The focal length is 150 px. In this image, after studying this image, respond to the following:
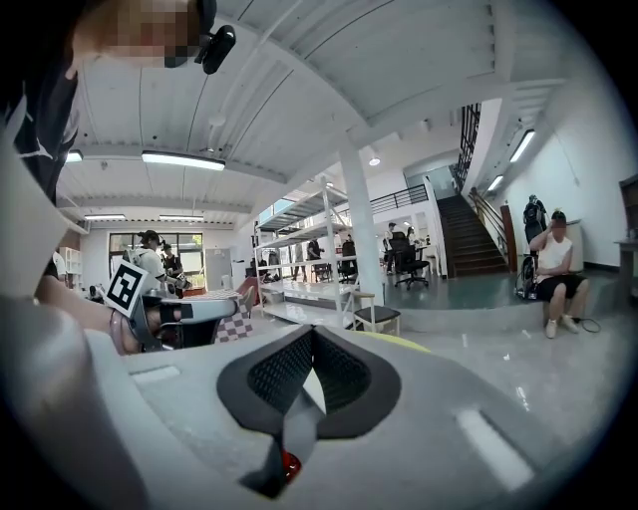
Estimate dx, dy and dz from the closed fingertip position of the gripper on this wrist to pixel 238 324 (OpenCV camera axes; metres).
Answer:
(-0.736, 0.647, 1.167)

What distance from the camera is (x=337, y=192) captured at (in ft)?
6.219

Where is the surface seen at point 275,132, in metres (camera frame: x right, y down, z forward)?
(-0.581, -1.697, 1.796)

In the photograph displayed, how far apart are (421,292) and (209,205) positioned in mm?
5092

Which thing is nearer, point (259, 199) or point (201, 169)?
point (201, 169)

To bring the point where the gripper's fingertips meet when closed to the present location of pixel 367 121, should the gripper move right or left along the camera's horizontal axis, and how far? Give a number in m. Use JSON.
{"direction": "right", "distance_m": 0.704}

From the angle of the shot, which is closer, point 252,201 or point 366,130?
point 366,130

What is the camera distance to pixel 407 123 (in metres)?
1.384

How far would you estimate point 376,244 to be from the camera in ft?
6.133

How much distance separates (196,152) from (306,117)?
1.761m

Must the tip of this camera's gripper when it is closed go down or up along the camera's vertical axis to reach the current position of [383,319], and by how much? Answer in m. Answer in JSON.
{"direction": "down", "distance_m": 0.564}

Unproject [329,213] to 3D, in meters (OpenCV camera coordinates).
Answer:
(0.146, -0.421, 1.649)

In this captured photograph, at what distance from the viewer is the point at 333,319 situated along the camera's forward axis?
2039mm

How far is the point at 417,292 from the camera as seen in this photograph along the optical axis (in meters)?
2.134

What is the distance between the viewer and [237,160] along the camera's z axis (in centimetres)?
221.4

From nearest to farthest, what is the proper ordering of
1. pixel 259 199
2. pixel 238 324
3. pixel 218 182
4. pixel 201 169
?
1. pixel 238 324
2. pixel 201 169
3. pixel 218 182
4. pixel 259 199

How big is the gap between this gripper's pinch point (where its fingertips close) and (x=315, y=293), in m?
1.835

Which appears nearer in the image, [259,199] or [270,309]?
[270,309]

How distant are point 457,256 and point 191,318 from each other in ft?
12.451

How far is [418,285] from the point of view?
252.9 centimetres

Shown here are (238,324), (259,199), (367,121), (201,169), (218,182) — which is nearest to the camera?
(238,324)

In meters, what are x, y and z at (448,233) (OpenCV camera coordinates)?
(2.717, -0.367, 2.523)

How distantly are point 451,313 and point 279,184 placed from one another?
3.642m

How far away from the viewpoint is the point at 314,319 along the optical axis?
210.4 cm

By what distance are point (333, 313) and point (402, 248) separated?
1.789 meters

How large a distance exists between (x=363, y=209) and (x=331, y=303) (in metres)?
1.639

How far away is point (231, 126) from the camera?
58.29 inches
